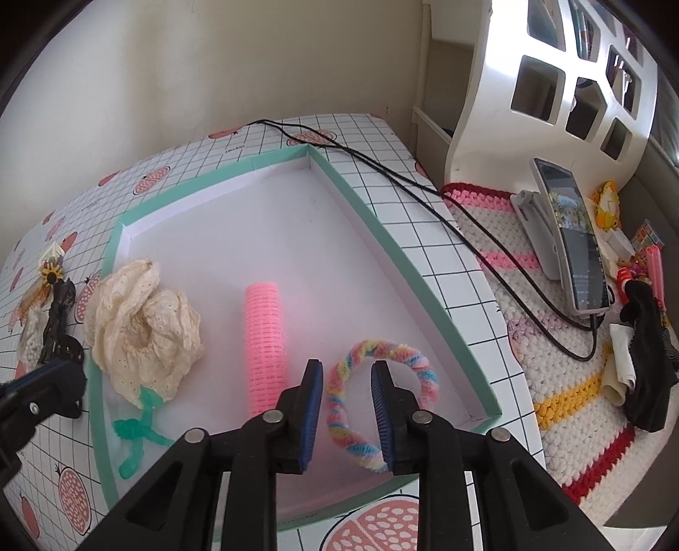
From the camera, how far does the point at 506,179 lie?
0.767 ft

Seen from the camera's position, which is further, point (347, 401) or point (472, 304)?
point (472, 304)

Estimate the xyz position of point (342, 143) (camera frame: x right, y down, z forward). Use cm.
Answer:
(-0.1, -20.4, 30.3)

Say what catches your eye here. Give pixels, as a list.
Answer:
- pastel ring (337, 393)

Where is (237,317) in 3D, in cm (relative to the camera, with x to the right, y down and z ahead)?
(-7.1, 1.3, 16.6)

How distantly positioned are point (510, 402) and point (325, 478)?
122mm

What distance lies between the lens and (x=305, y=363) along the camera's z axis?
0.493 feet

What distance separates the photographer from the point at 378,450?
0.100 metres

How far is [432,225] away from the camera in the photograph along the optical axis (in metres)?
0.216

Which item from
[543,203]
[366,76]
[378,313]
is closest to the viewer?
[378,313]

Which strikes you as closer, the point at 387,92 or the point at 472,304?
the point at 472,304

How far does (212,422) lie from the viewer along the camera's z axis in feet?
0.422

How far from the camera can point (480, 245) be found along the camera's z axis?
0.206 meters

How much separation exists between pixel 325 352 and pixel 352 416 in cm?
4.1

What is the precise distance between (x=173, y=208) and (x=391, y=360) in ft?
0.850

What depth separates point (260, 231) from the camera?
0.208m

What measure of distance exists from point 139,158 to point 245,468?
2.128 ft

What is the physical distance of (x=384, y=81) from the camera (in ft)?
1.180
